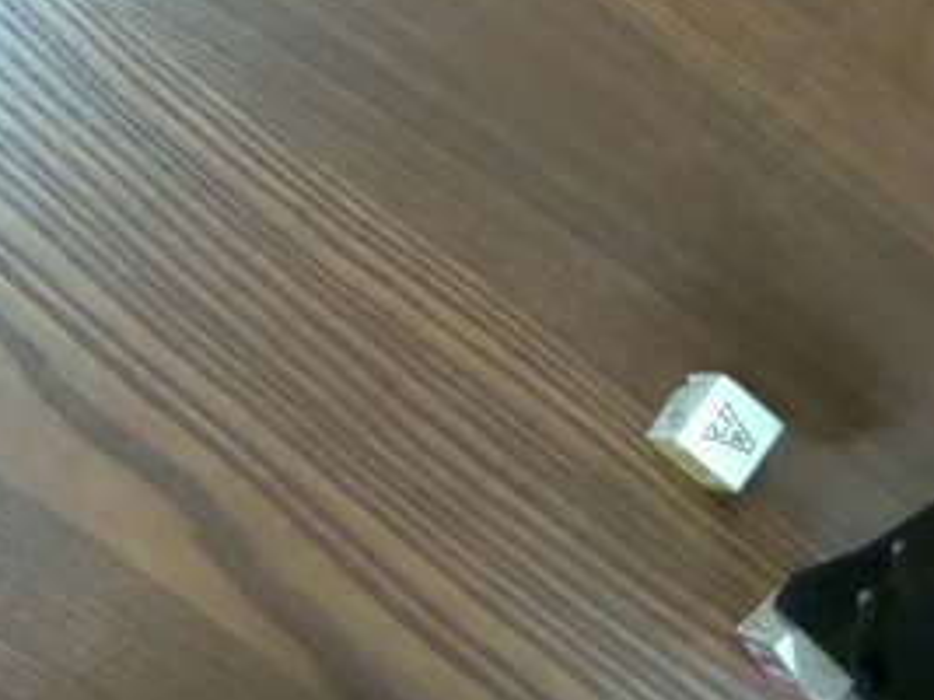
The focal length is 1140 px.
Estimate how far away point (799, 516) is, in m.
0.43
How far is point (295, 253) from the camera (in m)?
0.41
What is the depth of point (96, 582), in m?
0.38
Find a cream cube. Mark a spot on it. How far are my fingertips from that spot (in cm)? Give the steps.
Where the fingertips would meet: at (364, 621), depth ≈ 9.5 cm
Cream cube: at (711, 432), depth ≈ 39.2 cm
Ahead = object depth − fingertip depth = 39.2 − 9.5 = 29.7 cm
Right of the fingertips ≈ 11.7 cm
Down from the fingertips ≈ 4.0 cm
Total distance = √(ahead² + right² + down²) = √(29.7² + 11.7² + 4.0²) = 32.2 cm
